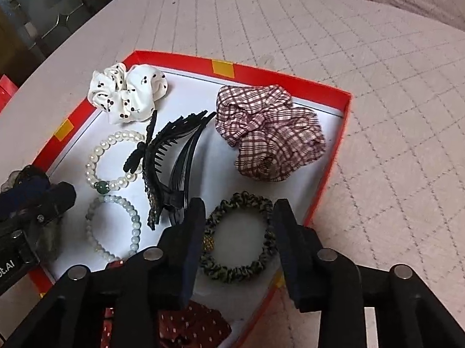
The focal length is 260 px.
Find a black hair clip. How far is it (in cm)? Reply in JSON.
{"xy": [170, 196], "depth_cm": 15.7}
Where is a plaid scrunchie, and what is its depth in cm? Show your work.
Pixel: (278, 138)
Opposite edges: (230, 145), (303, 107)
Apparent size = sqrt((303 - 230)^2 + (145 - 107)^2) = 82 px
Actual size: about 5.9 cm
Distance from the camera = focal length * actual size / apparent size = 260 * 5.9 / 82 = 18.7 cm
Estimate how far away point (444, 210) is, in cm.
14.3
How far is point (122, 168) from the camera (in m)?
0.219
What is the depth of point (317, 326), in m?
0.123
